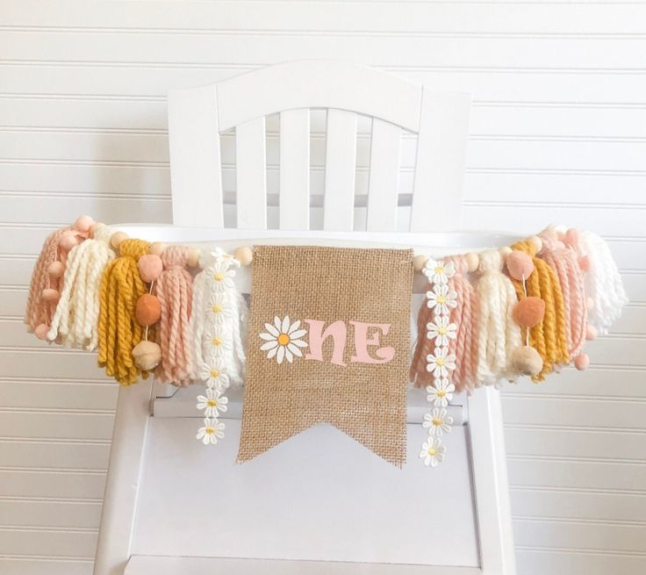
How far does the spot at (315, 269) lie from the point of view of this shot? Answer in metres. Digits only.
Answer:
1.009
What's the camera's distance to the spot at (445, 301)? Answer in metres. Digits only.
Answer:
0.983
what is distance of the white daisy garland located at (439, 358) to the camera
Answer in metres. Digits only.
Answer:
0.985
